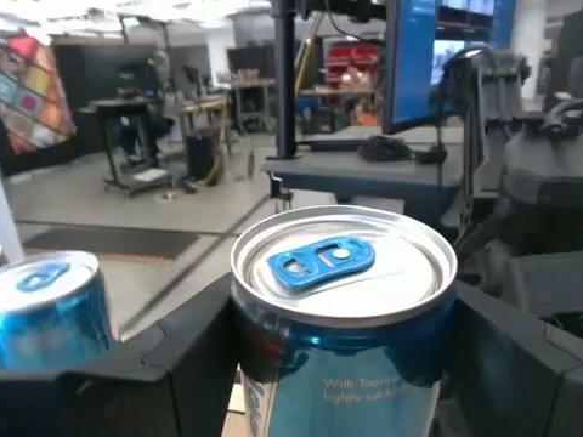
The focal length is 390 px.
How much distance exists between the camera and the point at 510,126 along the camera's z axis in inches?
13.53

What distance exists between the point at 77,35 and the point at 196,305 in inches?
224.41

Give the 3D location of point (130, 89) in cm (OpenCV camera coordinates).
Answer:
(-160.1, -128.7, 395.6)

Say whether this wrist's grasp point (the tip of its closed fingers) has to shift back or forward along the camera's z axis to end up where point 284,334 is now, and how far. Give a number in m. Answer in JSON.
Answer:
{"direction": "back", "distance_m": 0.032}

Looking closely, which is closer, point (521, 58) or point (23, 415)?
point (23, 415)

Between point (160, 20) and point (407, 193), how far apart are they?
5.00 metres

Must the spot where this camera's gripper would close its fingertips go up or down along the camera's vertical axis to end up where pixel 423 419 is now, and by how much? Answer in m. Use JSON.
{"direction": "down", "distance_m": 0.026}

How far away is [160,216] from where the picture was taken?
3.45 meters

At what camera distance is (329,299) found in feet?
0.26

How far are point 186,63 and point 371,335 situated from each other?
5.44 m

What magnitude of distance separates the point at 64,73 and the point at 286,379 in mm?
5715

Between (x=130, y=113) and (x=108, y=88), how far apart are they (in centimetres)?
32.7

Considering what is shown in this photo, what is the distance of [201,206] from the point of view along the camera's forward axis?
3.58m

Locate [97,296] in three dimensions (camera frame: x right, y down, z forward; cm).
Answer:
(-8.6, 3.5, 17.7)

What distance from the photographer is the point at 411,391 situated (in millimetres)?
82

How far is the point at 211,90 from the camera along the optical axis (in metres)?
5.15

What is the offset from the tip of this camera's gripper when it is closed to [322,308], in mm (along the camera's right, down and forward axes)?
(-7, -3, -33)

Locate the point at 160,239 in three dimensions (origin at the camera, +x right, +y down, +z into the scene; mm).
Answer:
(-982, 161, 2987)

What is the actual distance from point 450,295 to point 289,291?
0.111 ft

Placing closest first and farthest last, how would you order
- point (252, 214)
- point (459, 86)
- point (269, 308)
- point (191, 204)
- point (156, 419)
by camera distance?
1. point (156, 419)
2. point (269, 308)
3. point (459, 86)
4. point (252, 214)
5. point (191, 204)

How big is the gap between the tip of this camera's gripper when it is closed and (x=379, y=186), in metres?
0.72

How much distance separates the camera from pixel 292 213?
105mm

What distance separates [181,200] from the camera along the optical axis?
378.8 cm

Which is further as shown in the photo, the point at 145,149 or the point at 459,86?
the point at 145,149

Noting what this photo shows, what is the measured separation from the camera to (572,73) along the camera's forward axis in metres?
3.67

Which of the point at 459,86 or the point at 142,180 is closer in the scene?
the point at 459,86

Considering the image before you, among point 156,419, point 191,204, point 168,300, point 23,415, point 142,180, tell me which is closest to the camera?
point 23,415
